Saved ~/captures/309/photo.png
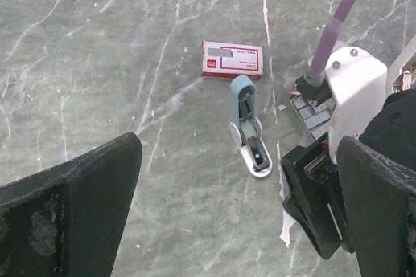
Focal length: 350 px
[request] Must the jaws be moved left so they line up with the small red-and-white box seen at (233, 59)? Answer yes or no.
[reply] Yes
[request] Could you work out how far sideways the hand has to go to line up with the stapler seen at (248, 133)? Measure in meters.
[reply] The off-center distance of the stapler seen at (248, 133) from the gripper centerline is 0.001 metres right.
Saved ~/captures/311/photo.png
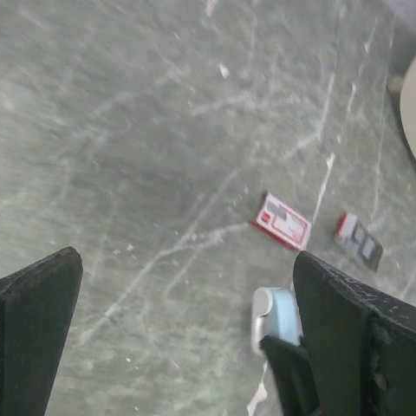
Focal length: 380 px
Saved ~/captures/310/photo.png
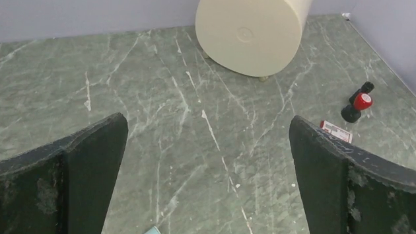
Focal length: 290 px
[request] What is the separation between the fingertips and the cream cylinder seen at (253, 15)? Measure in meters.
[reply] The distance separating the cream cylinder seen at (253, 15) from the fingertips is 0.445 metres.
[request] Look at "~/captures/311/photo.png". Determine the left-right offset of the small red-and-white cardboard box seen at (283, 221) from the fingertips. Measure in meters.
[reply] In the left-right direction, the small red-and-white cardboard box seen at (283, 221) is displaced from the claw by 0.096 metres right.
